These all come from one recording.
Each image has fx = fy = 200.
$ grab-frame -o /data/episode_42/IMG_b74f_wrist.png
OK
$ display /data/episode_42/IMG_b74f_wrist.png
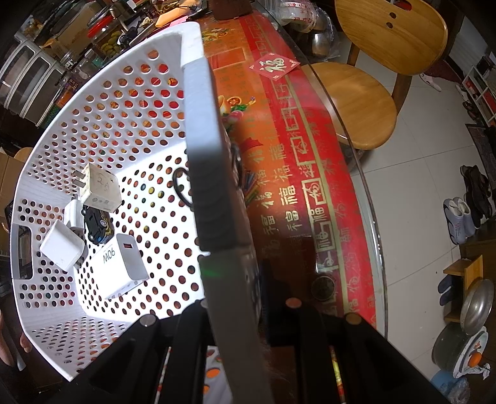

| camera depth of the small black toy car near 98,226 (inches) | 6.9 |
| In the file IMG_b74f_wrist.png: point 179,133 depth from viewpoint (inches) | 7.4 |
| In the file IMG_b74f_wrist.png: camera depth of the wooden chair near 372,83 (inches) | 23.3 |
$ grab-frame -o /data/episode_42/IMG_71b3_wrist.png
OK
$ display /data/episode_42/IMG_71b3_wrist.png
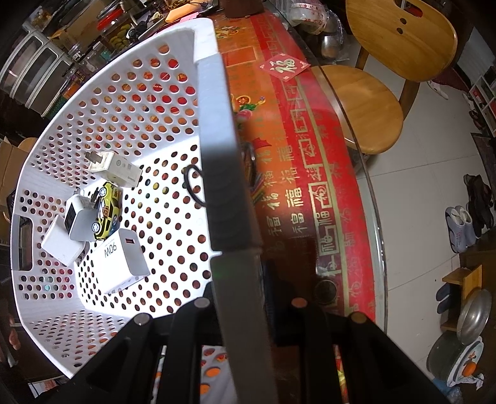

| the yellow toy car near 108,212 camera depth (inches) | 6.9 |
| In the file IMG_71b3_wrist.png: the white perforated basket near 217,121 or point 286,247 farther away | point 286,247 |
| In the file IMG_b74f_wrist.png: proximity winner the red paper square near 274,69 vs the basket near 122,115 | basket |
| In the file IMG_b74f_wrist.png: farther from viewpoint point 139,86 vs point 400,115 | point 400,115 |
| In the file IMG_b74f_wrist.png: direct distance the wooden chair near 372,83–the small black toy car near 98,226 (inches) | 37.6 |
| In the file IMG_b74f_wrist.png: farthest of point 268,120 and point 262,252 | point 268,120 |
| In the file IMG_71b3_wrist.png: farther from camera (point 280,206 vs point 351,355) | point 280,206 |
